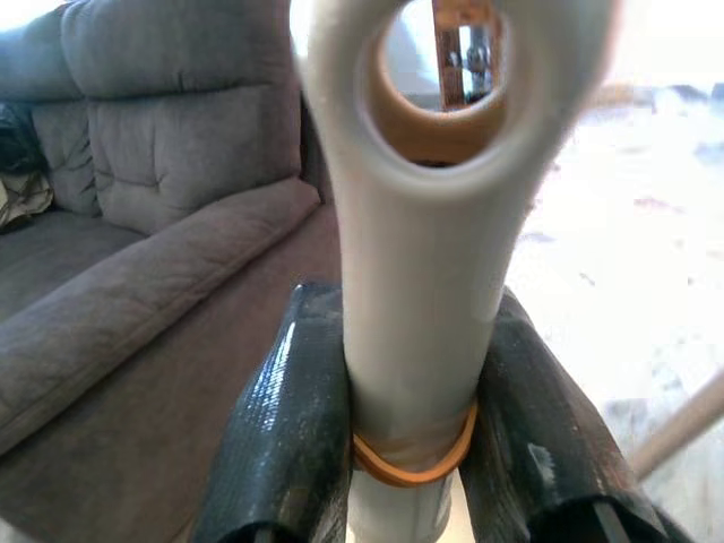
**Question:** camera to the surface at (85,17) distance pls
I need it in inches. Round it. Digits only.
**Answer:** 39

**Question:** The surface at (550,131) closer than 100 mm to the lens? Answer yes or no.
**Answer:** Yes

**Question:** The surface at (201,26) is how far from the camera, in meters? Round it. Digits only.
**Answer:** 0.79

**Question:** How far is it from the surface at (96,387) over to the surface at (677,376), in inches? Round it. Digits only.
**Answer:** 42

